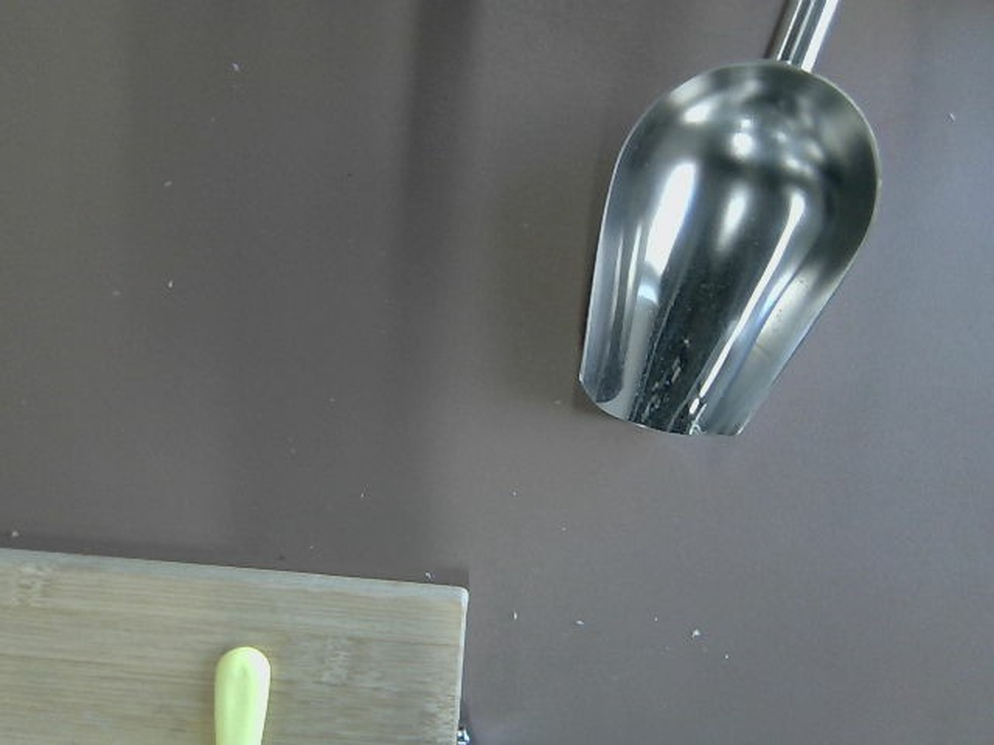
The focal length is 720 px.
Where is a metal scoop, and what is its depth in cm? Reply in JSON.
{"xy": [730, 250], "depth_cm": 28.0}
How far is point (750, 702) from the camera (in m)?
0.322
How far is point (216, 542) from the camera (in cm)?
32.1
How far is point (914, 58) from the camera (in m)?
0.297
